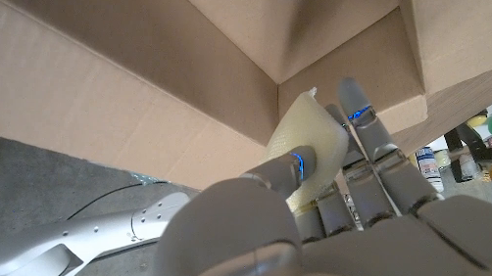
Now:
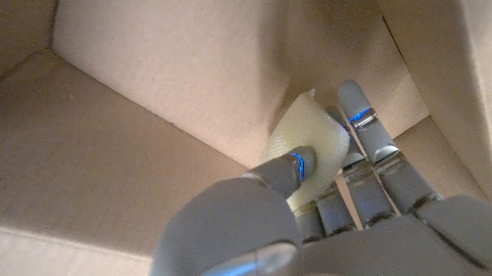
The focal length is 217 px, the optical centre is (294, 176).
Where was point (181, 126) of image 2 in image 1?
out of view
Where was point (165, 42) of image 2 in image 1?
out of view
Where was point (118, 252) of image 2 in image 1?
[126, 69]
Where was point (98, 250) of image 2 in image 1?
[110, 62]
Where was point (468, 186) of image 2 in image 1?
[410, 69]
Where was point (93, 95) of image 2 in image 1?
out of view
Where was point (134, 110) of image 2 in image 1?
out of view
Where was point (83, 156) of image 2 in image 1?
out of view
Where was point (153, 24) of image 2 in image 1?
out of view
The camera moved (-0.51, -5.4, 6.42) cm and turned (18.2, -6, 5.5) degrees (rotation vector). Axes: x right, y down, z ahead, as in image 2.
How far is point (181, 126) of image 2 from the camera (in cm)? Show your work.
Same point in image 1: out of view, so can't triangulate
Estimated depth ~ 23.2 cm
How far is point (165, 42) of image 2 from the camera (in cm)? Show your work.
Same point in image 1: out of view, so can't triangulate
Estimated depth ~ 17.4 cm
